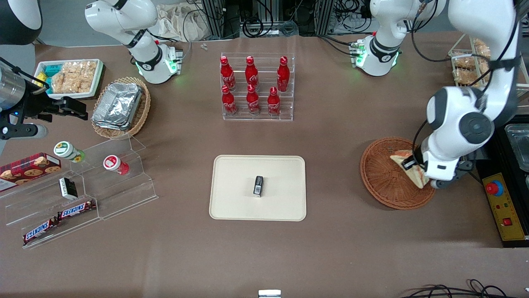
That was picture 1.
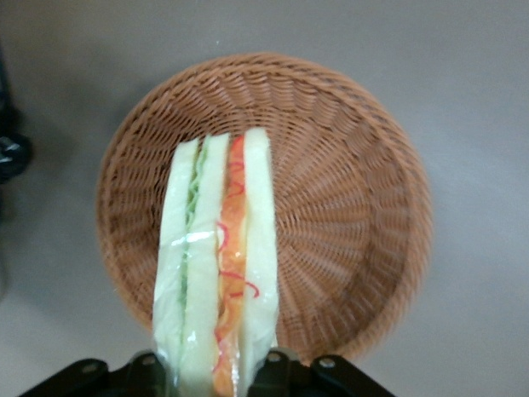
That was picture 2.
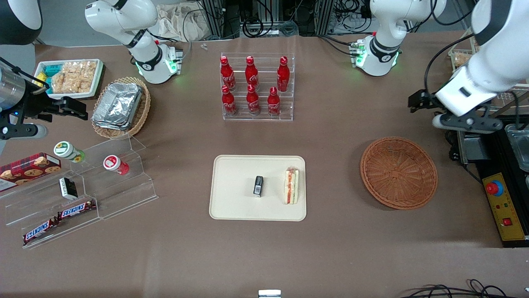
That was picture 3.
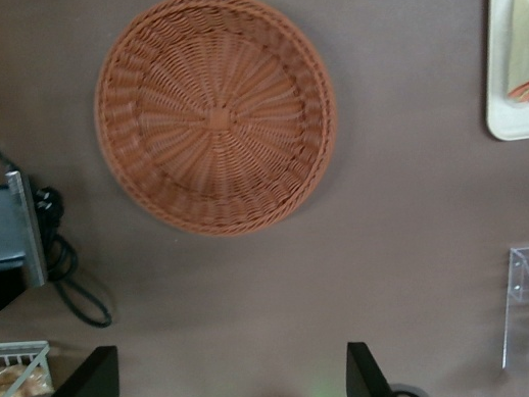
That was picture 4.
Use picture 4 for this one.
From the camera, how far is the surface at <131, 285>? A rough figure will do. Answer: Approximately 62 centimetres
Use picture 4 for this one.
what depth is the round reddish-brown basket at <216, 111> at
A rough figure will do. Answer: Approximately 53 centimetres
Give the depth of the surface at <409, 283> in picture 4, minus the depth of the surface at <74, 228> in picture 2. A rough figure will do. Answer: 23 centimetres
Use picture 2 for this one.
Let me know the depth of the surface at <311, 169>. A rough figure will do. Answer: Approximately 31 centimetres
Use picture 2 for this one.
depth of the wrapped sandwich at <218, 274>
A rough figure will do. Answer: Approximately 12 centimetres
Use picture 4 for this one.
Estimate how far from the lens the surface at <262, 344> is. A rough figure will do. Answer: Approximately 64 centimetres
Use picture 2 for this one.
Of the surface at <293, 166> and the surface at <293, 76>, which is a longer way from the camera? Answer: The surface at <293, 166>
